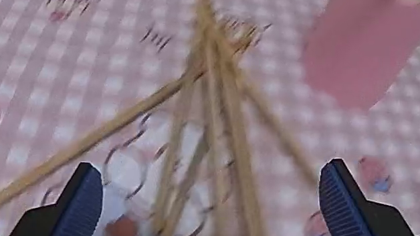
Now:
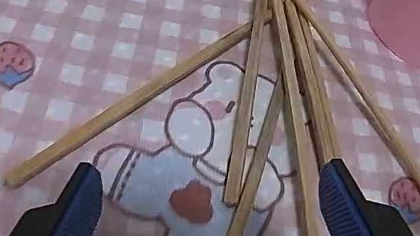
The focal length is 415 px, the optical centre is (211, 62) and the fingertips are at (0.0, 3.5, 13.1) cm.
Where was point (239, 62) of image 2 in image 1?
[171, 112]
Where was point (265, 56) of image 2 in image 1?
[195, 106]
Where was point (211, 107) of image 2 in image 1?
[144, 152]
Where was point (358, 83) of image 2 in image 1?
[281, 126]
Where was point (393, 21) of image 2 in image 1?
[323, 66]
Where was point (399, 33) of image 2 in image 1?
[331, 76]
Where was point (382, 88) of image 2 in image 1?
[310, 128]
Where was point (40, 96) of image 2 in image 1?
[2, 144]
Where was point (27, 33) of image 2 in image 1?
out of view
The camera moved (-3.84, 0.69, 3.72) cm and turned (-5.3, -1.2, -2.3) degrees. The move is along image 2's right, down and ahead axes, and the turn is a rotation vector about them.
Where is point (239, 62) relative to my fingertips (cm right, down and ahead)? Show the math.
In image 1: (171, 112)
Lens distortion: small
Corrected for the turn = (171, 112) rotated by (5.3, 1.2, 2.3) degrees = (179, 72)
Disparity in x = 179 − 239 = -60 px
Pixels from centre = 179 − 211 = -32 px
Depth = (focal length × move right − pixels from centre × move ahead) / disparity = (415 × (-3.84) − (-32) × 3.72) / (-60) = (-1593.6 − (-119.04)) / (-60) = -1474.56 / (-60) = 24.6 cm
Right of the camera = (x − centre x) × depth / focal length = (239 − 211) × 24.6 / 415 = 1.7 cm
Down from the camera = (y − centre y) × depth / focal length = (62 − 62) × 24.6 / 415 = 0.0 cm
Offset = (right, down, depth) − fingertips = (1.7, 0.0, 24.6) − (0.0, 3.5, 13.1) = (1.7, -3.5, 11.5) cm
Is that point where the fingertips would close? no
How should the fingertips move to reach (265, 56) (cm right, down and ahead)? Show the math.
In image 1: (195, 106)
Lens distortion: small
Corrected for the turn = (195, 106) rotated by (5.3, 1.2, 2.3) degrees = (203, 67)
Disparity in x = 203 − 265 = -62 px
Pixels from centre = 203 − 211 = -8 px
Depth = (focal length × move right − pixels from centre × move ahead) / disparity = (415 × (-3.84) − (-8) × 3.72) / (-62) = (-1593.6 − (-29.76)) / (-62) = -1563.84 / (-62) = 25.2 cm
Right of the camera = (x − centre x) × depth / focal length = (265 − 211) × 25.2 / 415 = 3.3 cm
Down from the camera = (y − centre y) × depth / focal length = (56 − 62) × 25.2 / 415 = -0.4 cm
Offset = (right, down, depth) − fingertips = (3.3, -0.4, 25.2) − (0.0, 3.5, 13.1) = (3.3, -3.9, 12.1) cm
Is that point where the fingertips would close? no
